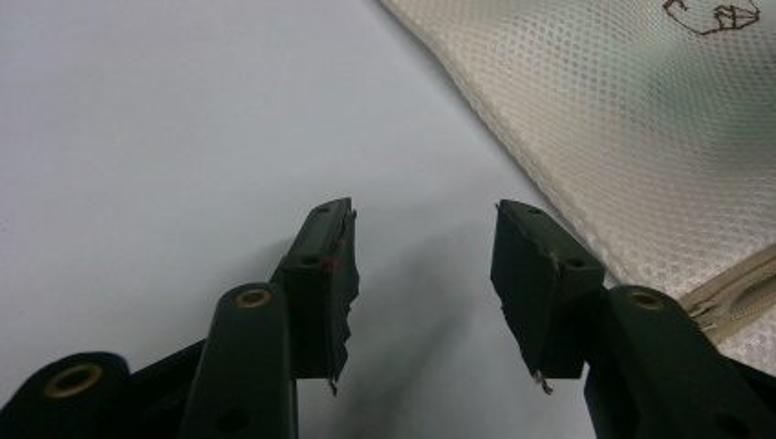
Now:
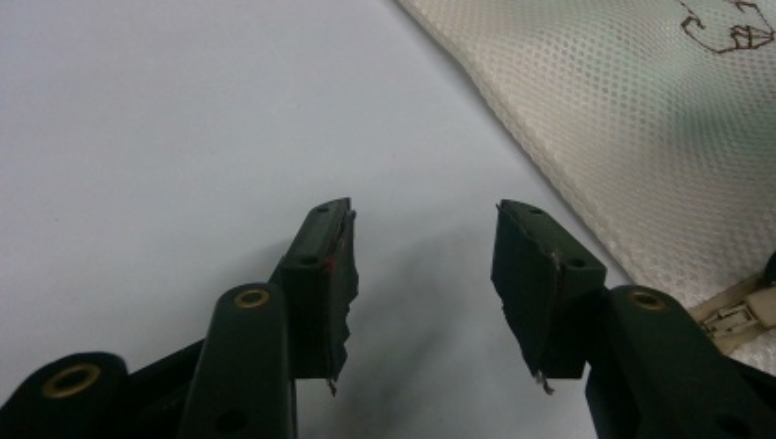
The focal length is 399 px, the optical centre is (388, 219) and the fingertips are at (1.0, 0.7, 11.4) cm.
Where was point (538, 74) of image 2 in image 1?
[514, 61]
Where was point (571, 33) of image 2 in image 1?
[548, 18]
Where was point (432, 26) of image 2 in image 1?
[404, 15]
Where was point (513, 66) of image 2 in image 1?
[487, 54]
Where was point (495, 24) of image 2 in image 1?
[467, 10]
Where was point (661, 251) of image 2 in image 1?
[641, 243]
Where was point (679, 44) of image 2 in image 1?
[661, 27]
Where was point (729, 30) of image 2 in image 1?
[713, 10]
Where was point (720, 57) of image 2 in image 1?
[703, 39]
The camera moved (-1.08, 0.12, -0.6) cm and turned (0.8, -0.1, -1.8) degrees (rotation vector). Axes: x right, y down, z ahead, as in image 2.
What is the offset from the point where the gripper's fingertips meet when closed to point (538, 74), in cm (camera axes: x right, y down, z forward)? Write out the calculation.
Match in image 1: (514, 61)
Lens distortion: small
With the camera's turn undone = (514, 61) rotated by (-0.8, 0.1, 1.8) degrees = (519, 71)
Shift in x = 519 − 538 = -19 px
Pixels from centre = 519 − 388 = 131 px
Depth = (focal length × move right − pixels from centre × move ahead) / shift = (399 × (-1.08) − 131 × (-0.6)) / (-19) = (-430.92 − (-78.6)) / (-19) = -352.32 / (-19) = 18.5 cm
Right of the camera = (x − centre x) × depth / focal length = (538 − 388) × 18.5 / 399 = 7.0 cm
Down from the camera = (y − centre y) × depth / focal length = (74 − 219) × 18.5 / 399 = -6.7 cm
From the fingertips = (right, down, depth) − fingertips = (7.0, -6.7, 18.5) − (1.0, 0.7, 11.4) = (6.0, -7.4, 7.1) cm
Between the fingers? no
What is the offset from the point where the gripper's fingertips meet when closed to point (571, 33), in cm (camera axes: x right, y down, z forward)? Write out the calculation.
Match in image 1: (548, 18)
Lens distortion: small
With the camera's turn undone = (548, 18) rotated by (-0.8, 0.1, 1.8) degrees = (554, 30)
Shift in x = 554 − 571 = -17 px
Pixels from centre = 554 − 388 = 166 px
Depth = (focal length × move right − pixels from centre × move ahead) / shift = (399 × (-1.08) − 166 × (-0.6)) / (-17) = (-430.92 − (-99.6)) / (-17) = -331.32 / (-17) = 19.5 cm
Right of the camera ≈ 9.1 cm
Down from the camera ≈ -9.2 cm
From the fingertips = (right, down, depth) − fingertips = (9.1, -9.2, 19.5) − (1.0, 0.7, 11.4) = (8.1, -9.9, 8.1) cm
Between the fingers? no
